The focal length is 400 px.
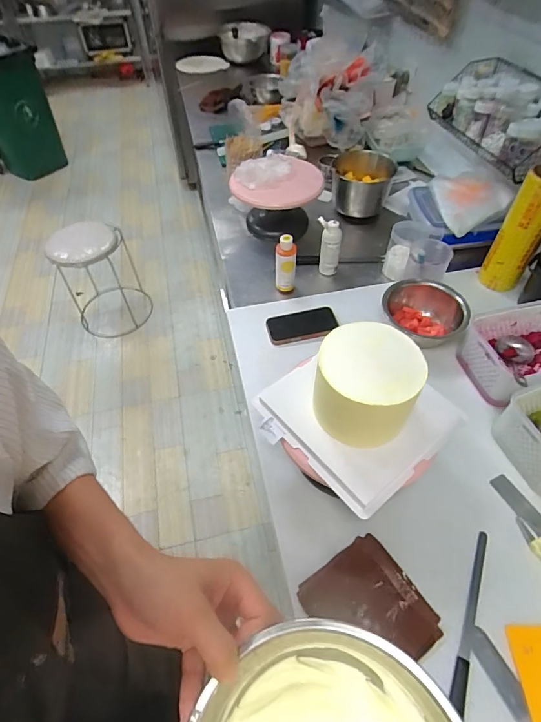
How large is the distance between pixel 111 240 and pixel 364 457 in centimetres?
144.7

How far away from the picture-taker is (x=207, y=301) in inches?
76.12

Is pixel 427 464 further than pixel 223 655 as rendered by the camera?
Yes

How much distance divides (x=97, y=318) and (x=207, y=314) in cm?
52.1

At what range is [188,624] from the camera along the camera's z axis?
27.9 centimetres

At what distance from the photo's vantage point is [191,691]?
28.6cm

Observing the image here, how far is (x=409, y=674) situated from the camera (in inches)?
10.56

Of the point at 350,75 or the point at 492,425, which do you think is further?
the point at 350,75

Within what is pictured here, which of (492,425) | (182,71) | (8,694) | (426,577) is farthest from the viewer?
(182,71)

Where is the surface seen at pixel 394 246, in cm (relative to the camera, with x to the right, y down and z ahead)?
(29.1, -26.8, 94.6)

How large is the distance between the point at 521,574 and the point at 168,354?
1479 mm

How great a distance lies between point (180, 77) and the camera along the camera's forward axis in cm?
188.0

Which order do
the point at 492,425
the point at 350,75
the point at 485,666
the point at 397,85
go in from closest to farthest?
the point at 485,666, the point at 492,425, the point at 350,75, the point at 397,85

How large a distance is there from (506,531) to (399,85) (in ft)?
4.546

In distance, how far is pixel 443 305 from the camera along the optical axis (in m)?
0.834

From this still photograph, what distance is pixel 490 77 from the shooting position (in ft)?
3.188

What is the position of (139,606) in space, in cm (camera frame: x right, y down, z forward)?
(-9.5, 17.7, 29.3)

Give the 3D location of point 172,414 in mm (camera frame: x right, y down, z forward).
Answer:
(-406, 222, 1667)

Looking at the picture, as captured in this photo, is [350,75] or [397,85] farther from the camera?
[397,85]

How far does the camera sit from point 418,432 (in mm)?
559

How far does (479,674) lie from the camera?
0.512 metres

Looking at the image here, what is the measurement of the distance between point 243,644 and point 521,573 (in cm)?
49.1

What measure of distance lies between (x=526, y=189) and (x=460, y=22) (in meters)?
0.625
